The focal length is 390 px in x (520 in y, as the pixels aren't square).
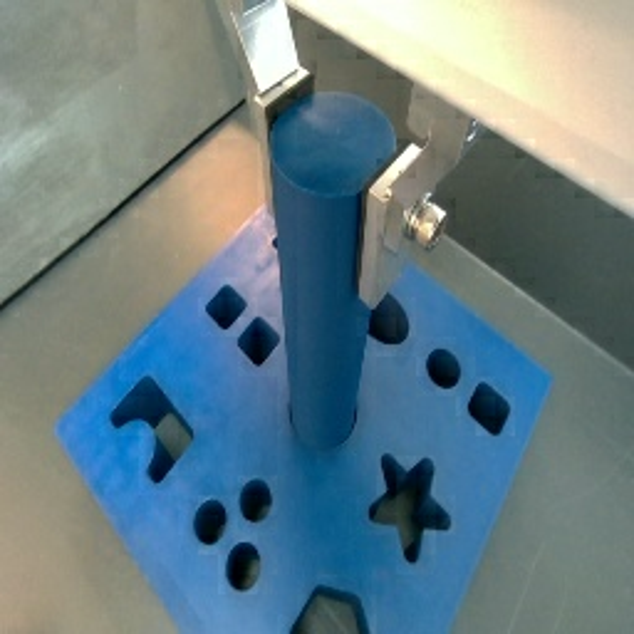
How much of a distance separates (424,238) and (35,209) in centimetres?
36.3

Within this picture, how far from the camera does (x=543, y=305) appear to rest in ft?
1.101

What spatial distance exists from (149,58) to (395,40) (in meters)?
0.389

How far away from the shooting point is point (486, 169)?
1.063 feet

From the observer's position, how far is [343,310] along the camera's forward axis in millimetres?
141

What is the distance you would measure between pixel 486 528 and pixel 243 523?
136mm

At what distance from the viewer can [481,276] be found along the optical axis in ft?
1.149

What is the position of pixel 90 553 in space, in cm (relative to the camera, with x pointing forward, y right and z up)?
(25.4, -14.6, -11.8)

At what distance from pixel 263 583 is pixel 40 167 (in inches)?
12.94

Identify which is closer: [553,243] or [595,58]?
[595,58]

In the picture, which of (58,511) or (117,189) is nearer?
(58,511)

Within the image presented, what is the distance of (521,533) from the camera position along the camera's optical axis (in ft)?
0.853

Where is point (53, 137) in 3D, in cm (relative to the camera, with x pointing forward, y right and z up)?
(34.6, -23.2, 12.2)

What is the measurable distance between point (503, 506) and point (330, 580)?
5.51 inches

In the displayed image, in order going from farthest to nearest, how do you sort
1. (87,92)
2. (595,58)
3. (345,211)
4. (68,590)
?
(87,92)
(68,590)
(345,211)
(595,58)

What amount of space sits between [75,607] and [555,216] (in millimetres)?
398

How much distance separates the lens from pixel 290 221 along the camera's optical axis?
0.120 meters

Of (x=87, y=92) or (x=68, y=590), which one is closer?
(x=68, y=590)

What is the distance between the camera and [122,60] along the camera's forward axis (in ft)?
1.232

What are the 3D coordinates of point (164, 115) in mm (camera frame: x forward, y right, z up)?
(400, -151, 158)

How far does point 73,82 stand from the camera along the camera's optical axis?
0.353 metres

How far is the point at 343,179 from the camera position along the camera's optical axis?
11.1cm

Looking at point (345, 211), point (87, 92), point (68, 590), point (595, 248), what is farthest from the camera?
point (87, 92)
